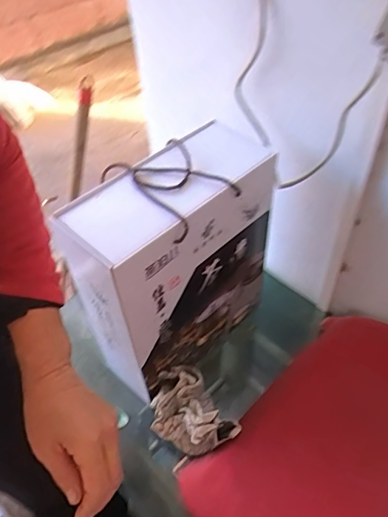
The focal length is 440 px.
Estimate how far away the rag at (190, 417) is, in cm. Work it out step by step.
Edge pixels: (161, 372), (217, 447)
Physical size ≈ 14.7 cm
Size in the image = √((217 − 161)² + (447 − 372)²) = 94 px
Distance = focal length × physical size / size in the image = 440 × 14.7 / 94 = 68.8 cm
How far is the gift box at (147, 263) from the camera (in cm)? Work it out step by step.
Edge pixels: (71, 276), (276, 157)
Physical size ≈ 38.8 cm
Size in the image = √((276 − 71)² + (276 − 157)²) = 237 px
Distance = focal length × physical size / size in the image = 440 × 38.8 / 237 = 72.0 cm
